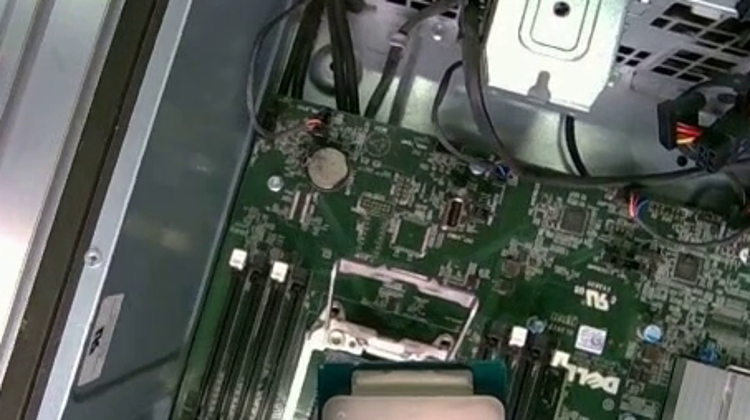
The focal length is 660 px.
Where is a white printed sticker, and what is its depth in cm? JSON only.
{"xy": [96, 364], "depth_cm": 21.9}
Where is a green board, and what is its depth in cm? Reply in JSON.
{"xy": [555, 262], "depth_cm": 31.8}
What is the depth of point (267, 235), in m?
0.326
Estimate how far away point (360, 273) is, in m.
0.321
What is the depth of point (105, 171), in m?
0.180
